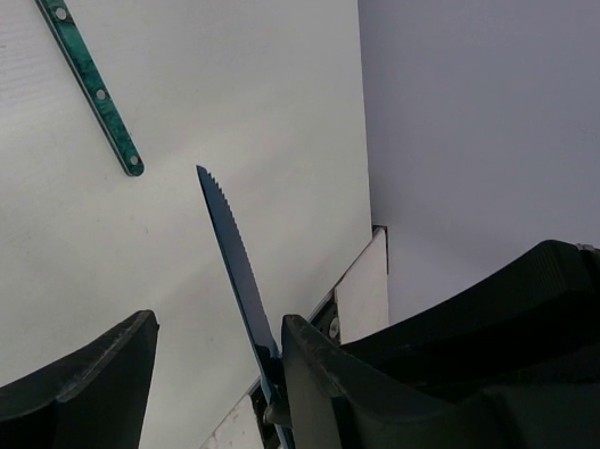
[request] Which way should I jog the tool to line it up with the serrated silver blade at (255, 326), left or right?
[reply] right
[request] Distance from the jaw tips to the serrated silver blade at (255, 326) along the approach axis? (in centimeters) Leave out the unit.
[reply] 0.6
